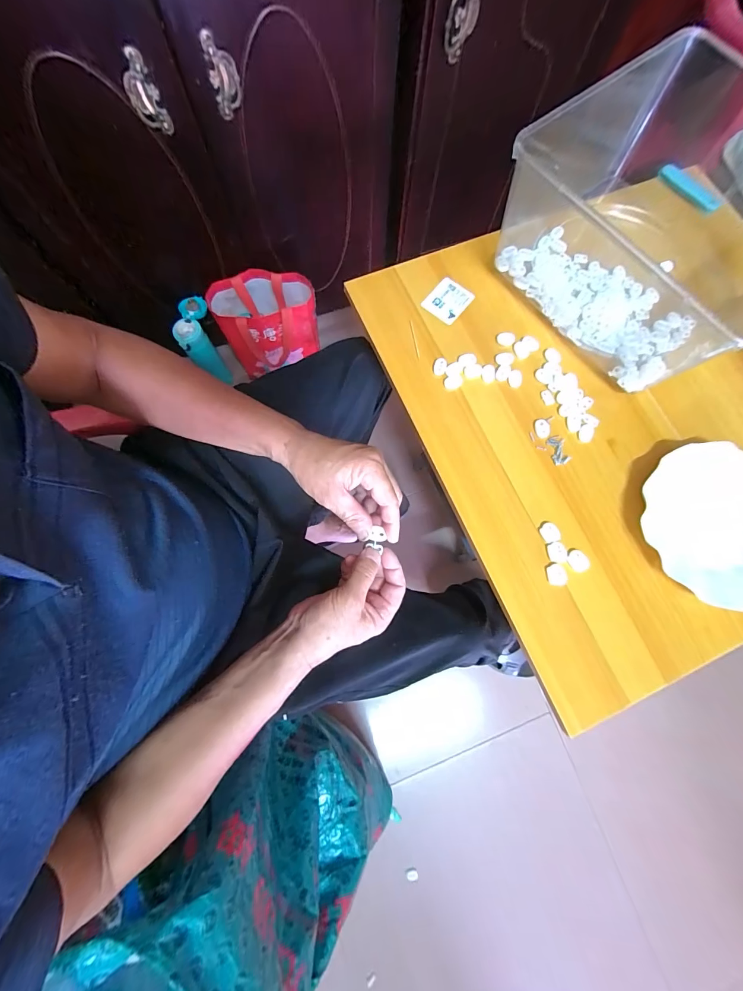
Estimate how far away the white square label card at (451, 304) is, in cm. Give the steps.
Opposite edges: (461, 285), (433, 317)
Physical span ~ 5.7 cm
Span in the image = sqrt((461 - 433)**2 + (317 - 285)**2) = 43 px
Focal length ~ 350 px
Distance = focal length * physical span / span in the image = 350 * 5.7 / 43 = 46.4 cm
